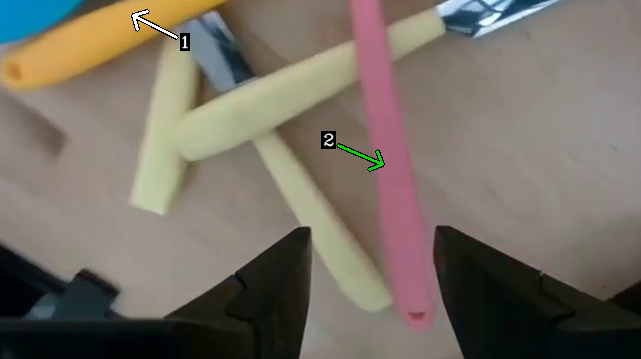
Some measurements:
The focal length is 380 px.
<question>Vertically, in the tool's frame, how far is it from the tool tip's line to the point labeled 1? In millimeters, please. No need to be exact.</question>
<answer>up by 62</answer>
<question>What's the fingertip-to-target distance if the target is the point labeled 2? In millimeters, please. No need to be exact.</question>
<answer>40</answer>
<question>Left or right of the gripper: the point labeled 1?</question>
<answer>left</answer>
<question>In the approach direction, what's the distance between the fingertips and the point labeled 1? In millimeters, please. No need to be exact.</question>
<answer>46</answer>
